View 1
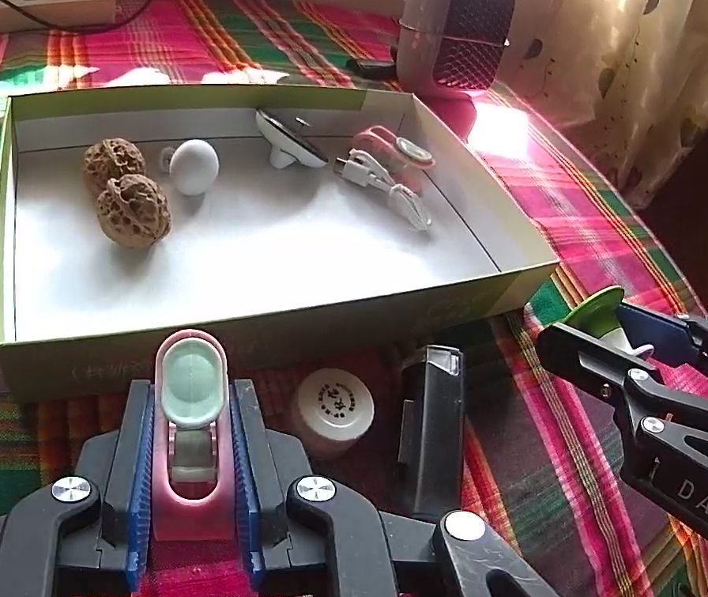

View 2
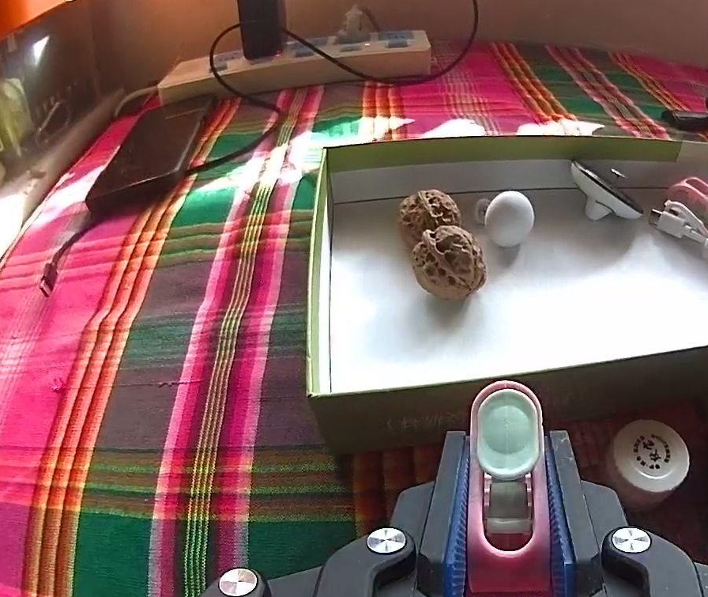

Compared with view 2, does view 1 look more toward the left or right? right
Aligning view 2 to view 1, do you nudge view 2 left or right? left
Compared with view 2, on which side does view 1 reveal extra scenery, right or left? right
